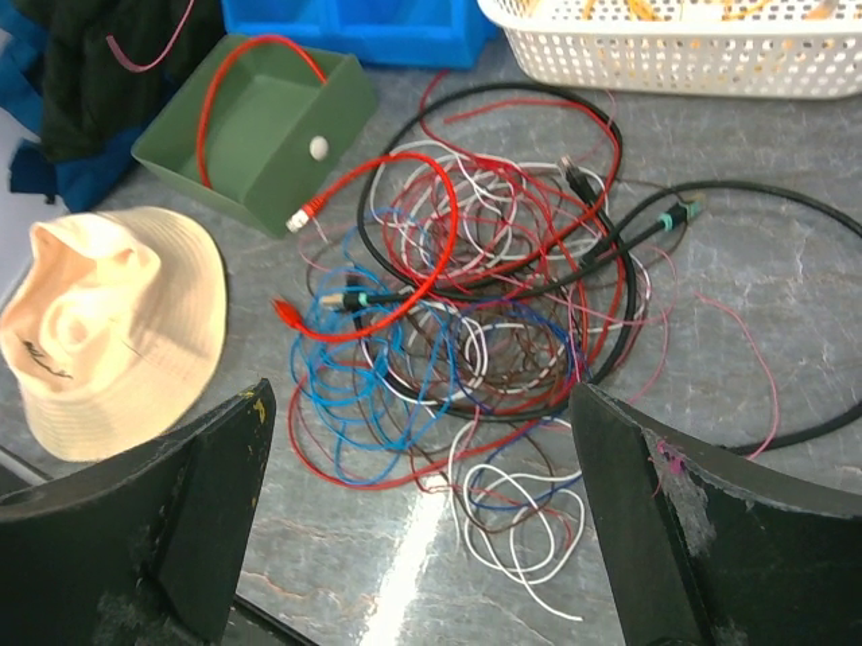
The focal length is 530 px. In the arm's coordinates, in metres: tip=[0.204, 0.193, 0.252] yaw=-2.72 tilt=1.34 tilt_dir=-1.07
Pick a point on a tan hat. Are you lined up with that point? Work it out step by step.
Tan hat: pixel (112, 326)
Spot straight below the gripper: (532, 501)
Offset right in the image ≈ -0.330 m
Offset up in the image ≈ 0.149 m
Image right, in the arm's axes = (cos(yaw), sin(yaw)) = (cos(-2.72), sin(-2.72)) = (-0.912, -0.409)
Image up, in the arm's axes = (-sin(yaw), cos(yaw)) = (0.409, -0.912)
Move = offset right × image right + offset up × image up = -0.330 × (-0.912, -0.409) + 0.149 × (0.409, -0.912) = (0.362, -0.001) m
Target = tip + move = (0.204, 0.193) + (0.362, -0.001) = (0.566, 0.192) m
Length of the move = √(0.362² + (-0.001)²) = 0.362 m
Lined up (within 0.02 m)? 0.362 ≥ 0.02, so no
